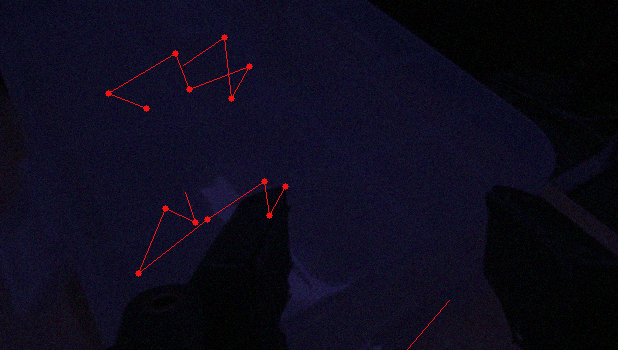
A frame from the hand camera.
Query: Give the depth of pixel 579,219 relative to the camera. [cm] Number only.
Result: 39.9
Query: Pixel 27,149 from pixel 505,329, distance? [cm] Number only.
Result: 41.3
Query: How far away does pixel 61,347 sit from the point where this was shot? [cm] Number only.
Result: 27.4
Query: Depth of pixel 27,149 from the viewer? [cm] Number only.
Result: 38.8
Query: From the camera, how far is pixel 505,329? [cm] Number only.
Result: 30.9
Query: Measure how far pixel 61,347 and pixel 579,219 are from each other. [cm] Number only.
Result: 43.5
